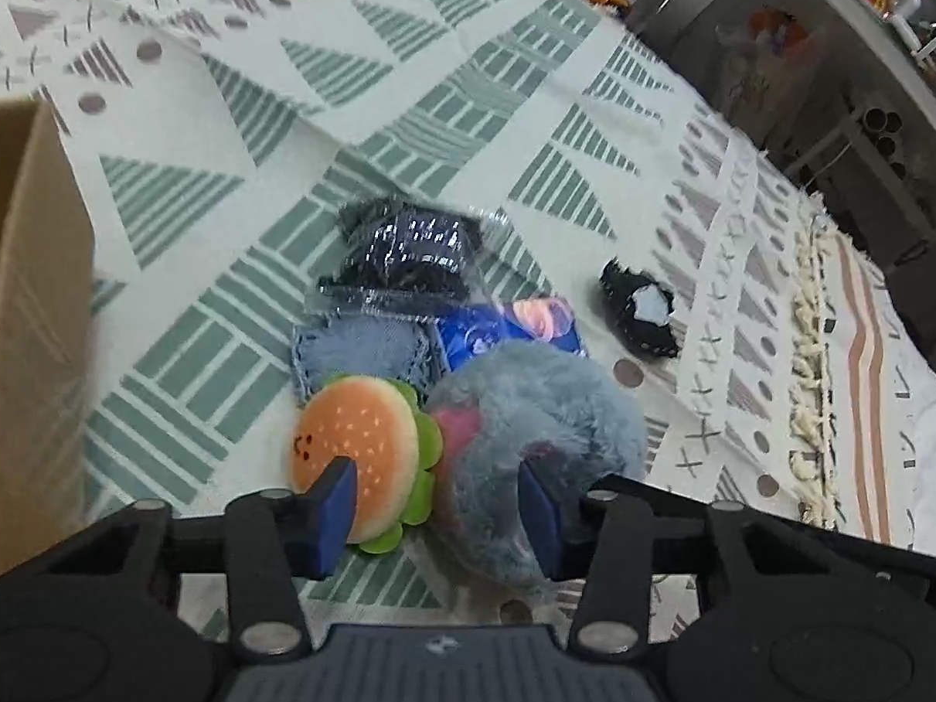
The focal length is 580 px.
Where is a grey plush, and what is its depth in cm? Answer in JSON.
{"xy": [542, 397], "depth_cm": 17.2}
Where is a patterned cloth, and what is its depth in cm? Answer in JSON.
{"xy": [250, 49], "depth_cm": 31.9}
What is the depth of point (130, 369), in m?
0.205
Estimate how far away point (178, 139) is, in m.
0.265
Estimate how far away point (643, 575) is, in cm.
7.4
